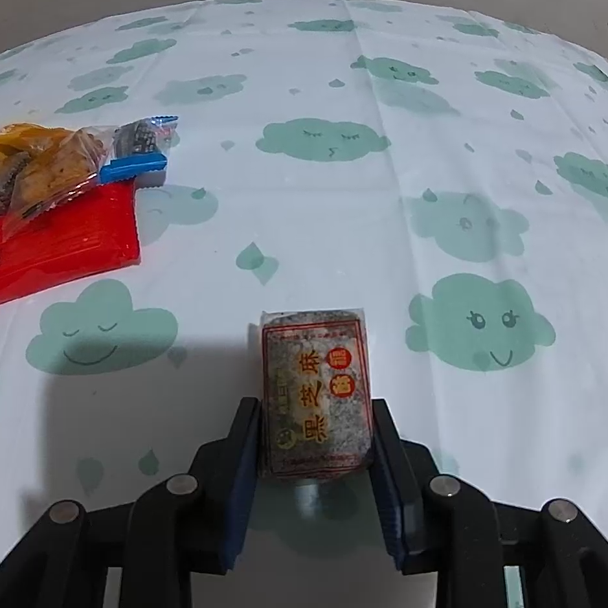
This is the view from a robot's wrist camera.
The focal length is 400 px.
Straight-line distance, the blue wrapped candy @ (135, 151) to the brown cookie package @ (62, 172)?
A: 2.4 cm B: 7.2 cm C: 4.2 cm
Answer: C: 4.2 cm
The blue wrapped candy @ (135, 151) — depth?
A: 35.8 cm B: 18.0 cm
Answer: B: 18.0 cm
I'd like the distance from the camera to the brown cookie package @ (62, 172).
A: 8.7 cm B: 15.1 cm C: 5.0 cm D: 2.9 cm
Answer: B: 15.1 cm
